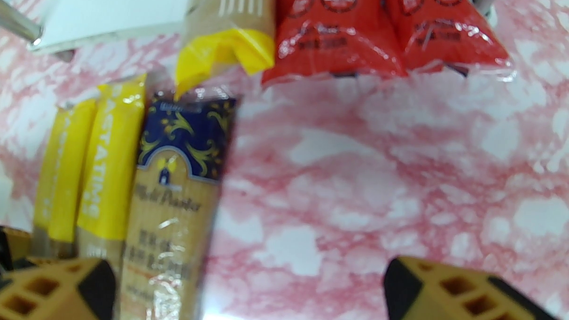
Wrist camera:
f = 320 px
A speaker who always confuses left and right asks for 'the left one' of the red pack at x=440, y=29 and the yellow spaghetti pack at x=229, y=20 in this picture. Which do they actually want, the yellow spaghetti pack at x=229, y=20 or the red pack at x=440, y=29?
a) the yellow spaghetti pack b) the red pack
b
Were the red pack at x=440, y=29 exchanged with an item placed at the very middle of the picture, in which direction, left or right, would the item be carried?
a) right b) left
a
